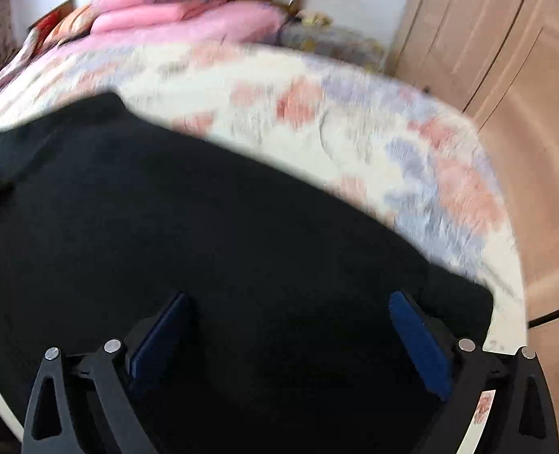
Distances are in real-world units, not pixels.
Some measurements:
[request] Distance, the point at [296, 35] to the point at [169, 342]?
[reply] around 130.5 centimetres
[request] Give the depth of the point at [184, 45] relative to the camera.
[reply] around 32.9 centimetres
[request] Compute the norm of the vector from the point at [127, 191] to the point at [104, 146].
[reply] around 6.6 centimetres
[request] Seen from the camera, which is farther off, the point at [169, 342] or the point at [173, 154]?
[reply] the point at [173, 154]
